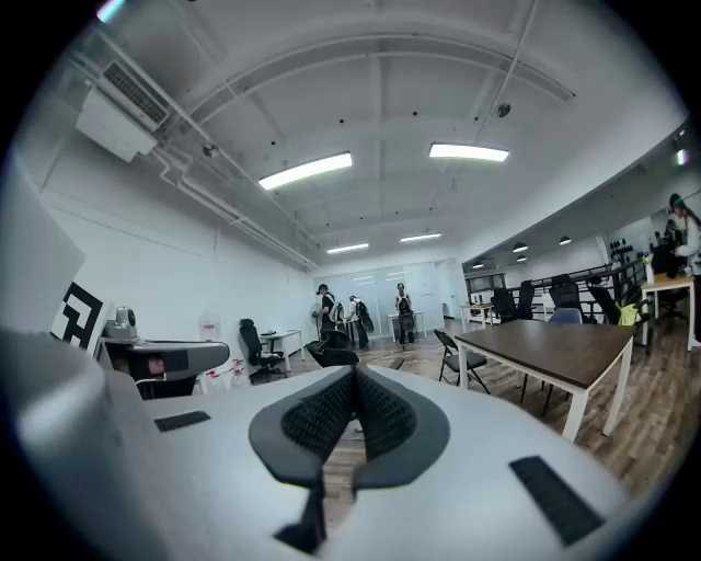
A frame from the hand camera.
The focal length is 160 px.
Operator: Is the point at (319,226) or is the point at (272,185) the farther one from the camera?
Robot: The more distant is the point at (319,226).
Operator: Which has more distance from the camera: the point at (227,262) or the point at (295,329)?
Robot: The point at (295,329) sits farther back.
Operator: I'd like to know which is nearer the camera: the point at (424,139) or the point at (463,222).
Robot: The point at (424,139) is the nearer one.
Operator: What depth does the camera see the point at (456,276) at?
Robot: Estimated at 599 centimeters.
